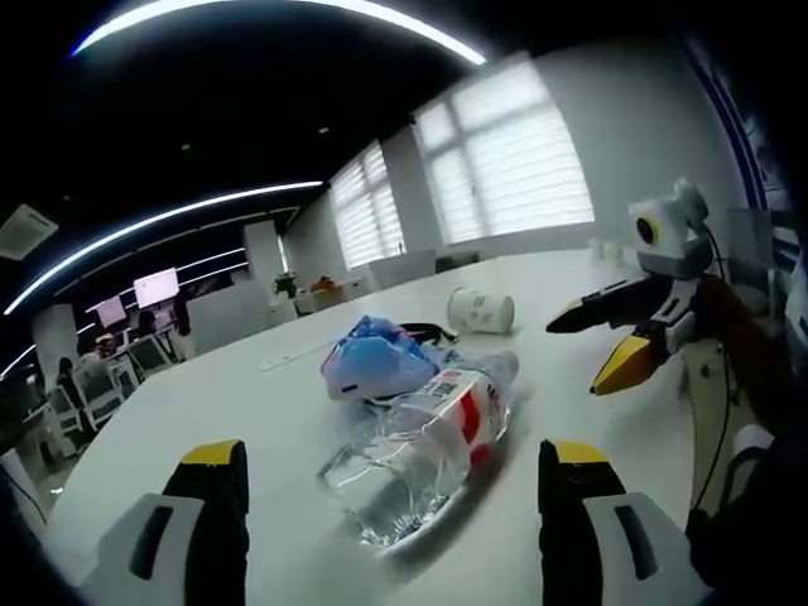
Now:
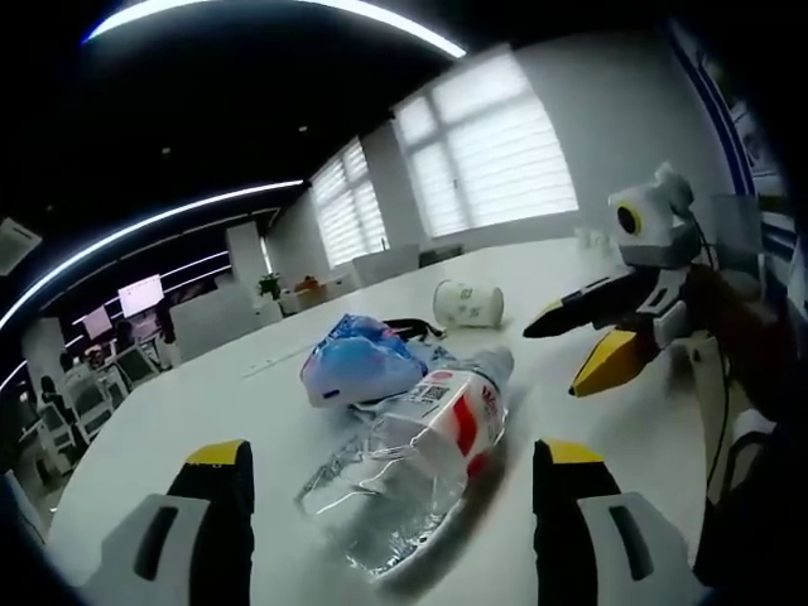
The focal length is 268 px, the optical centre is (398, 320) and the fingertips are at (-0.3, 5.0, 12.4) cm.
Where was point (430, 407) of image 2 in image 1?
[440, 400]
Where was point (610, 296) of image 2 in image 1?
[625, 301]
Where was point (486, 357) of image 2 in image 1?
[493, 361]
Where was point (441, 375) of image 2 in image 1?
[451, 374]
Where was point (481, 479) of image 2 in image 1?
[483, 468]
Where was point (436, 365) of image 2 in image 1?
[447, 366]
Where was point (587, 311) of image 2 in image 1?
[601, 315]
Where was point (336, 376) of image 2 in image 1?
[355, 372]
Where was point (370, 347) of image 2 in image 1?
[388, 347]
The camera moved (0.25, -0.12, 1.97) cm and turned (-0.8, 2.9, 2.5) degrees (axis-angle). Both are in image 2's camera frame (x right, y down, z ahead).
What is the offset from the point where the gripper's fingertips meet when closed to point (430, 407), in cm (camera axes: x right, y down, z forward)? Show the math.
Same point in image 1: (440, 400)
Lens distortion: too large to triangulate
Estimated depth ≈ 12.6 cm
Right of the camera = (x - centre x) · depth / focal length = (430 - 398) · 12.6 / 268 = 1.5 cm
Down from the camera = (y - centre y) · depth / focal length = (407 - 320) · 12.6 / 268 = 4.1 cm
Offset = (right, down, depth) - fingertips = (1.5, 4.1, 12.6) - (-0.3, 5.0, 12.4) = (1.8, -0.9, 0.2) cm
Would the fingertips close on that exact spot? yes
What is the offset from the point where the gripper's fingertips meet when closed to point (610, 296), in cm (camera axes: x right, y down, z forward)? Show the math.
Same point in image 1: (625, 301)
Lens distortion: too large to triangulate
Estimated depth ≈ 18.4 cm
Right of the camera ≈ 19.1 cm
Down from the camera ≈ -2.2 cm
Offset = (right, down, depth) - fingertips = (19.1, -2.2, 18.4) - (-0.3, 5.0, 12.4) = (19.4, -7.2, 6.0) cm
Would the fingertips close on that exact spot? no
